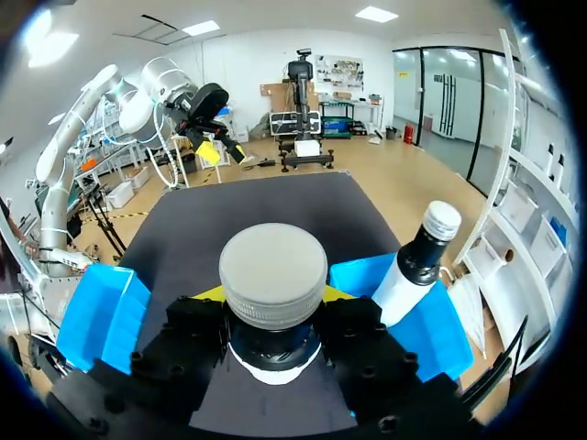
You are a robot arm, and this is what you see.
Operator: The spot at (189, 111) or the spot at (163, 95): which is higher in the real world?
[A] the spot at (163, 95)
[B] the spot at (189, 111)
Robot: [A] the spot at (163, 95)
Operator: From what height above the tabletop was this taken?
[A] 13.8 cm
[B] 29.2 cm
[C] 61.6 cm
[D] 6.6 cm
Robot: [B] 29.2 cm
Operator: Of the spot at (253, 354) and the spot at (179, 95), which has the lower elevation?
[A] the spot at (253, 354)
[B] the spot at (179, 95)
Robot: [A] the spot at (253, 354)
